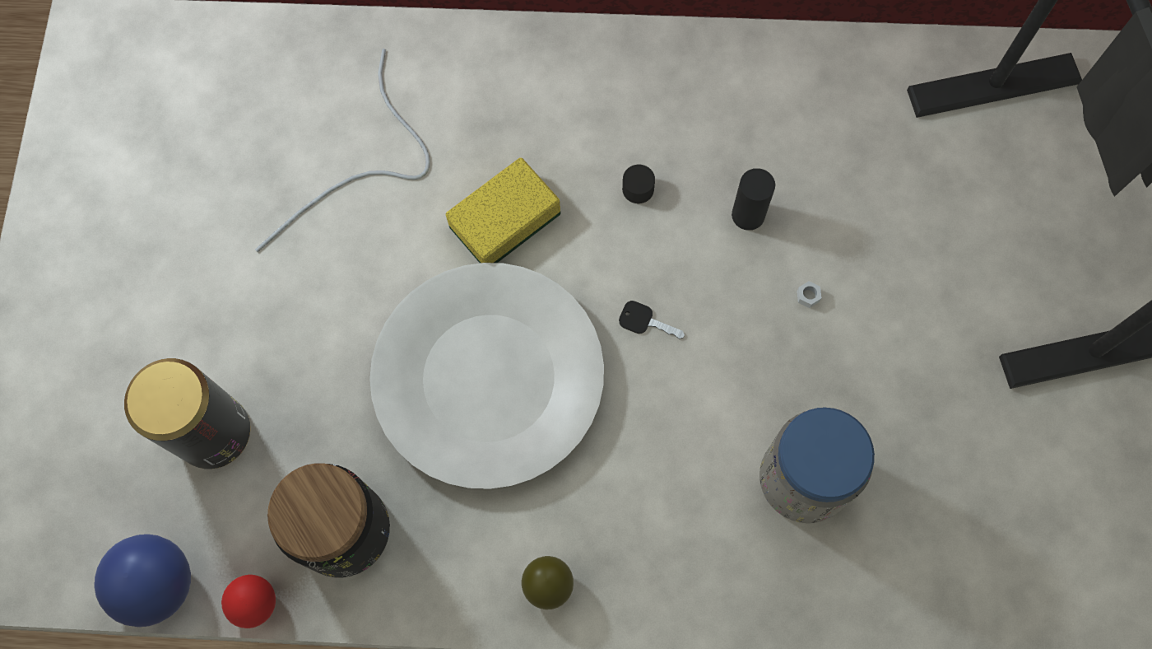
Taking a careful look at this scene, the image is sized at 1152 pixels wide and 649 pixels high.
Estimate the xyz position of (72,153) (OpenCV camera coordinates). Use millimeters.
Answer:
(-478, -162, 1106)

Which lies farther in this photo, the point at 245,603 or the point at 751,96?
the point at 751,96

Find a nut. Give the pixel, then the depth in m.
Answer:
(810, 287), 1.043 m

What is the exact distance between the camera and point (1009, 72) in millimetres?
1068

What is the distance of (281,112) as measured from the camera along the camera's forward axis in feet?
3.66

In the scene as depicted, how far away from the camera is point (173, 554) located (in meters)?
0.94

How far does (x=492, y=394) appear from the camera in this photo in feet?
3.35

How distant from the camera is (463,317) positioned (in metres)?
1.04

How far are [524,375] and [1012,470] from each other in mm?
426

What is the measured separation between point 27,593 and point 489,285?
0.47 metres

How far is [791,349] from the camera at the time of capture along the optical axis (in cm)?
103.2

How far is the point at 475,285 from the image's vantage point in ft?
3.42

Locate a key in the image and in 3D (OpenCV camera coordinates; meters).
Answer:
(643, 319), at (0.061, -0.004, 1.040)

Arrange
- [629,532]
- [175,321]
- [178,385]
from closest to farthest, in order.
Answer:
[178,385] < [629,532] < [175,321]

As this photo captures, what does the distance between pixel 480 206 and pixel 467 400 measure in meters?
0.17

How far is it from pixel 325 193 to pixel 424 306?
0.15 meters

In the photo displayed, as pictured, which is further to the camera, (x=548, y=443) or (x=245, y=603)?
(x=548, y=443)

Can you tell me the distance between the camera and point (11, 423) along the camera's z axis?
1.02m

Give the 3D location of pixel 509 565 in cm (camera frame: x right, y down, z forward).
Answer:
(-5.6, 20.2, 97.9)
